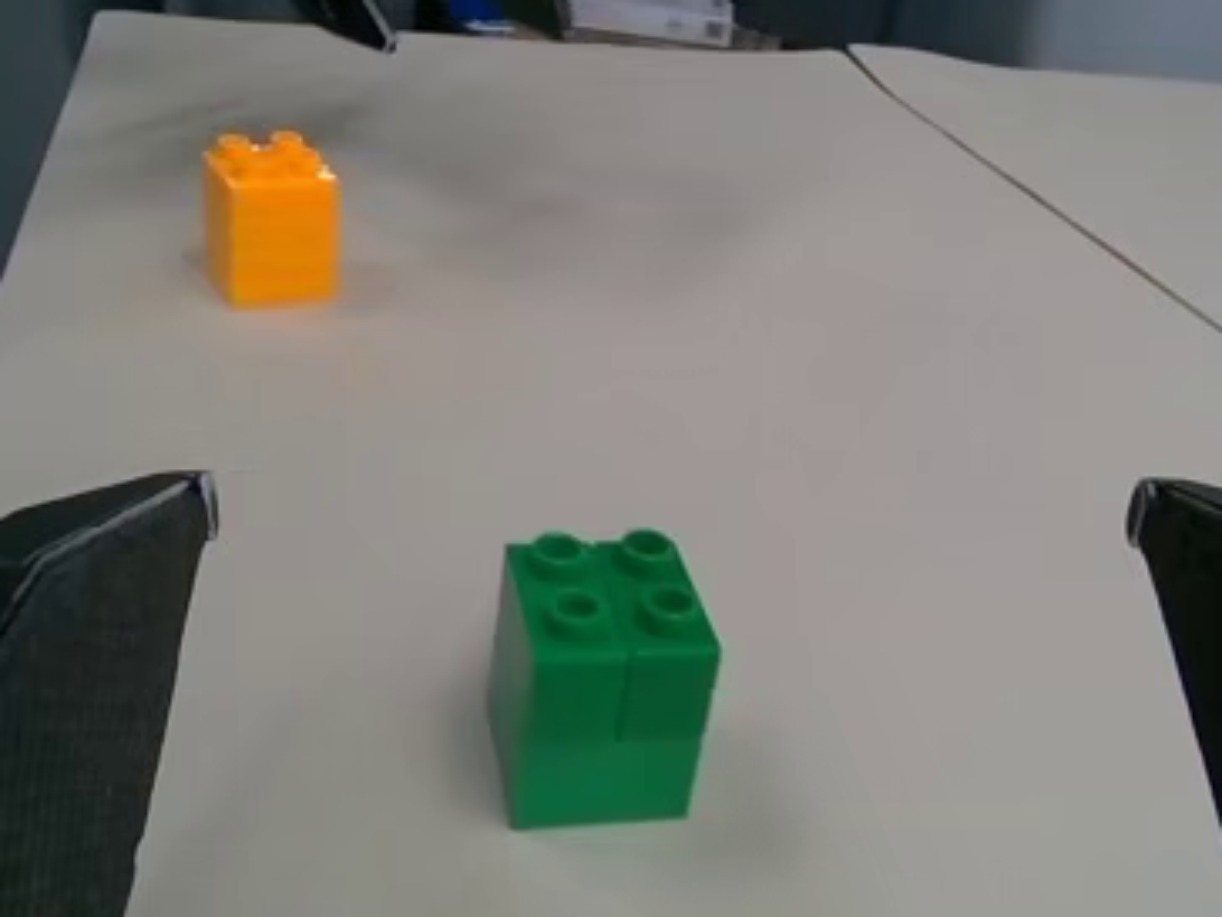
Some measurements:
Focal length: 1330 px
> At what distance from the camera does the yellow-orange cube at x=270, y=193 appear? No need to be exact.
36 centimeters
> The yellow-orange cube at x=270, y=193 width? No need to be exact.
4 centimeters
